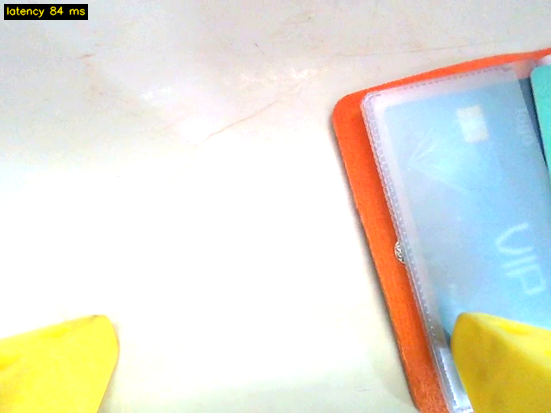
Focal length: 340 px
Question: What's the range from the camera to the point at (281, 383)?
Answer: 9.8 cm

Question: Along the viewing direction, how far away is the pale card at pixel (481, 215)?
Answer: 10.0 cm

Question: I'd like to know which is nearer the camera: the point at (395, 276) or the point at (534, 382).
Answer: The point at (534, 382)

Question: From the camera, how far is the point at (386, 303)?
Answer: 10.4 cm

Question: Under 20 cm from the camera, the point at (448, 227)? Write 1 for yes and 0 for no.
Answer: 1

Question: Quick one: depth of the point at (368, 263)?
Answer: 10.5 cm

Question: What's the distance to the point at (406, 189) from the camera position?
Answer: 10.2 cm

